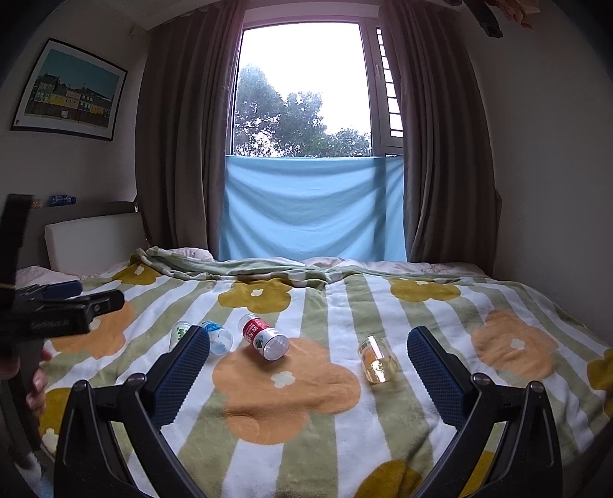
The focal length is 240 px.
Measured from the camera, the surface at (293, 204) sits behind the surface at (259, 276) by 427 millimeters.
The surface at (381, 91) lies at roughly 1119 millimeters from the camera.
As for the surface at (246, 178) and the surface at (408, 177), the farther away is the surface at (246, 178).
In camera coordinates, the surface at (177, 227) has a depth of 1109 millimeters.
